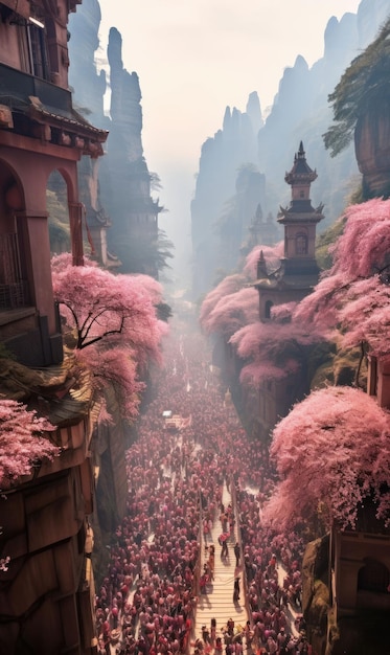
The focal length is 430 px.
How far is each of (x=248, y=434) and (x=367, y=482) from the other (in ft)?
71.7

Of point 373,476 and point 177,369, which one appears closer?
point 373,476

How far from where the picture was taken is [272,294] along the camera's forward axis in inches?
1267

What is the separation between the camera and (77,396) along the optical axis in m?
9.54

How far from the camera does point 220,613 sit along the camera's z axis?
51.8 feet

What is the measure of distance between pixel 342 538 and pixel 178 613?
6.73m

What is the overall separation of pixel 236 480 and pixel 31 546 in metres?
18.1

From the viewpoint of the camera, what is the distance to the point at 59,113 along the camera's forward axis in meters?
10.8

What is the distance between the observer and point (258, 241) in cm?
6681

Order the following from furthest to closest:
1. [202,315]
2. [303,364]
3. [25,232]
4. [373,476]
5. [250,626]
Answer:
[202,315], [303,364], [250,626], [373,476], [25,232]

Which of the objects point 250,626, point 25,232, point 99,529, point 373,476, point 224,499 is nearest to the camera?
point 25,232

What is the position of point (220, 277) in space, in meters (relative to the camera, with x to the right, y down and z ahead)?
(4.01, -7.93, 68.25)

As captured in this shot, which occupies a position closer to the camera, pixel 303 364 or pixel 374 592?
pixel 374 592

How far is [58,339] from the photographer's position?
10992 mm

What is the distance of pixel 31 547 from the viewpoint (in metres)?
7.93

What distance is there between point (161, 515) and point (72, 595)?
44.1 feet

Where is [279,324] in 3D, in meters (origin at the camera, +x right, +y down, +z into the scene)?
(5.95, -0.18, 30.02)

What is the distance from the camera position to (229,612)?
1577 centimetres

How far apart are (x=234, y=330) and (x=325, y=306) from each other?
64.6 ft

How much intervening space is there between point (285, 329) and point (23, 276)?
21.3m

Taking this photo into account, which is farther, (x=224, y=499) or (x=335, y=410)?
(x=224, y=499)

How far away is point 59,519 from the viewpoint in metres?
8.34

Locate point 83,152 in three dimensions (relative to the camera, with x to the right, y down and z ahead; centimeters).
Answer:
(-308, -481, 1174)
